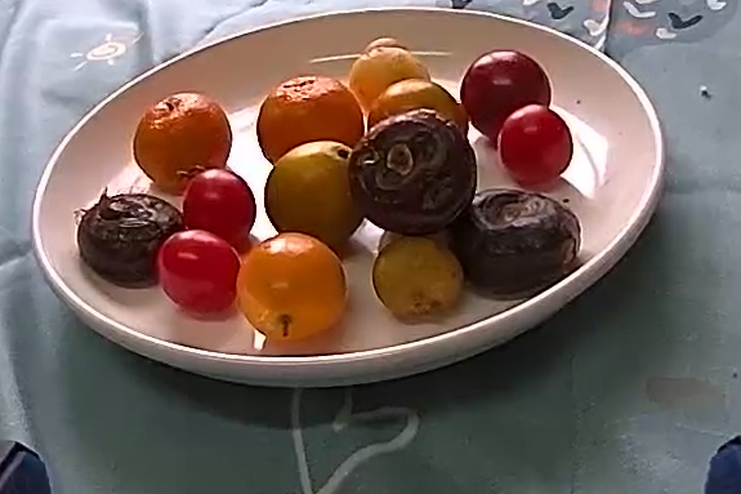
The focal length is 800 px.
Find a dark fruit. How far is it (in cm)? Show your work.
Position in the image: (411, 168)
Endpoints: (349, 172), (476, 172)
Apparent span = 476 − 349 = 127 px
Actual span ≈ 4.2 cm
Depth = focal length × actual span / apparent span = 800 × 4.2 / 127 = 26.5 cm
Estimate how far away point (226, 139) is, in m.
0.342
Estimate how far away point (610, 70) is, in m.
0.339
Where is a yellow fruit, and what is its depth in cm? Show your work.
Position in the image: (419, 279)
Endpoints: (371, 277), (463, 277)
Apparent span = 463 − 371 = 92 px
Actual span ≈ 3.0 cm
Depth = focal length × actual span / apparent span = 800 × 3.0 / 92 = 26.1 cm
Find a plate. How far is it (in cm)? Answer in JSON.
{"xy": [620, 151], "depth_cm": 31.1}
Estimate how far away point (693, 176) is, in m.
0.306
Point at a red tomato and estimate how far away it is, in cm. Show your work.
Position in the image: (197, 267)
Endpoints: (199, 230), (199, 312)
Apparent span = 312 − 230 = 82 px
Actual span ≈ 2.9 cm
Depth = focal length × actual span / apparent span = 800 × 2.9 / 82 = 28.3 cm
